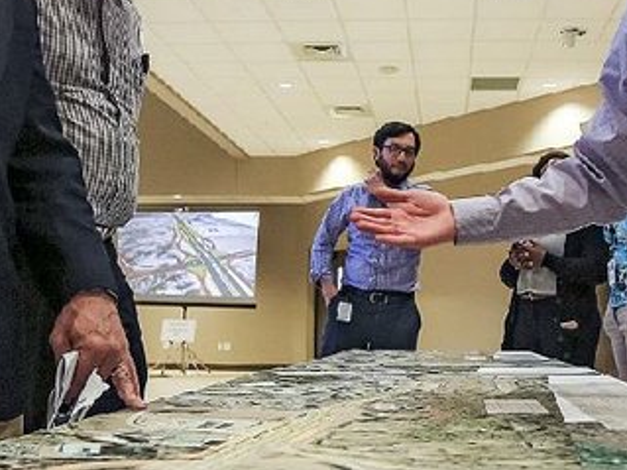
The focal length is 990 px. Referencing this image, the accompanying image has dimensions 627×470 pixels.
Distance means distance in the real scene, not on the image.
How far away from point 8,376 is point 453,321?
32.0ft

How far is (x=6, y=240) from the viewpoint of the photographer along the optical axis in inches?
45.9

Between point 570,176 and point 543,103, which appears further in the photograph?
point 543,103

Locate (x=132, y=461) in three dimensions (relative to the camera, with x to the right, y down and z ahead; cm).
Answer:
(-12, 15, 66)

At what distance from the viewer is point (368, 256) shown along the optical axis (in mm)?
3539

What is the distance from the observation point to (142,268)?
12239 mm

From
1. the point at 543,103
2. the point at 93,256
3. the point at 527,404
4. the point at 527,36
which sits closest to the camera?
the point at 527,404

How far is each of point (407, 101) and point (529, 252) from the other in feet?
18.9

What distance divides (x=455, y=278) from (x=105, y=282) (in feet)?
31.5

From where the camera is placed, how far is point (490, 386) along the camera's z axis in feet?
4.30

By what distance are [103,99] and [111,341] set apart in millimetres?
646

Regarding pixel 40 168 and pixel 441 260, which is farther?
pixel 441 260

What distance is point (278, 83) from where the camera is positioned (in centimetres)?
850

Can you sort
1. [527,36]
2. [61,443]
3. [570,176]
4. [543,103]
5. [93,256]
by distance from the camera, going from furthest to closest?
[543,103] > [527,36] > [570,176] > [93,256] > [61,443]

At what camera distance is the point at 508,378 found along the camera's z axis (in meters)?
1.48

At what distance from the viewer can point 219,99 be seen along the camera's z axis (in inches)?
357

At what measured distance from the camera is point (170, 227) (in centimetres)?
1231

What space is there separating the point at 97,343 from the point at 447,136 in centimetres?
890

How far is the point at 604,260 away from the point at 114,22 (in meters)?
2.26

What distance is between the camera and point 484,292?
418 inches

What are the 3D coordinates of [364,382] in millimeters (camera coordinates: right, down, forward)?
(71, 202, 1369)

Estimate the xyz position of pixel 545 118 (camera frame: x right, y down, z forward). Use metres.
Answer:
(2.13, -1.07, 8.95)

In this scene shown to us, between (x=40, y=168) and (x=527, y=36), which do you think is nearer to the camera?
(x=40, y=168)
